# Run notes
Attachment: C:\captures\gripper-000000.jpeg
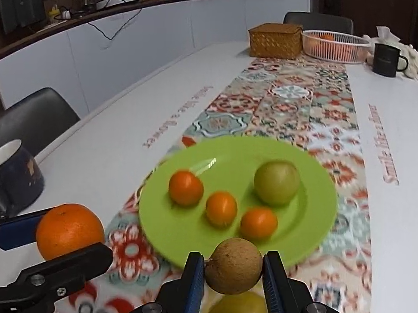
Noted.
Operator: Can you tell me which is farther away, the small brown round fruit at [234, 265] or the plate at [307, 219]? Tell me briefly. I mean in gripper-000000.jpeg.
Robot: Looks like the plate.
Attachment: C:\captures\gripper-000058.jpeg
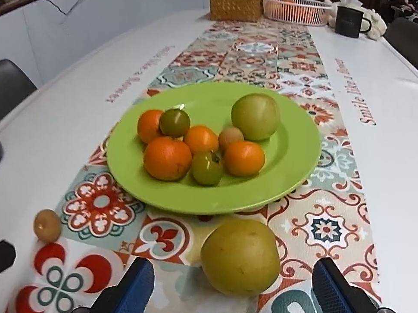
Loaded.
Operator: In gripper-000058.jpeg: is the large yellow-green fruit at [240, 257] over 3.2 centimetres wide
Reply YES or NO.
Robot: YES
